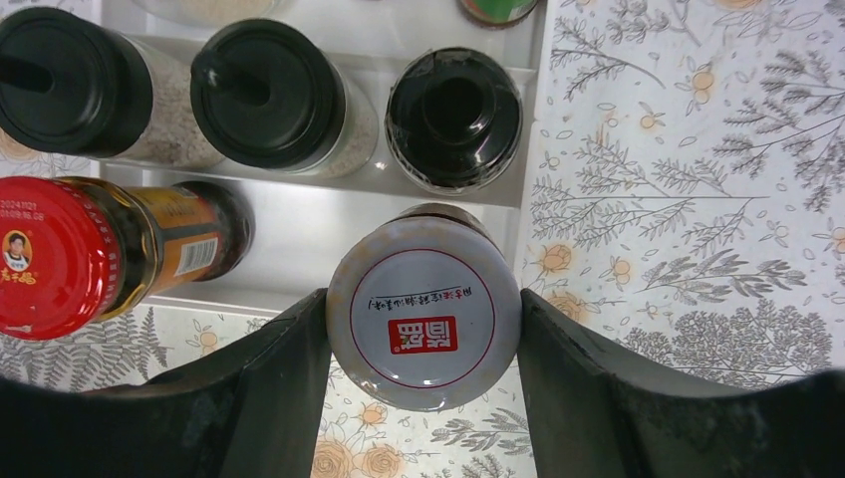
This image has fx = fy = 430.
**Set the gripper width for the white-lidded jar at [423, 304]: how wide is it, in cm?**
6.0 centimeters.

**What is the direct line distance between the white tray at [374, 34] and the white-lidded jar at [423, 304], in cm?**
22.0 centimeters.

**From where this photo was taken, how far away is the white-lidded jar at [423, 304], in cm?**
12.8 centimeters.

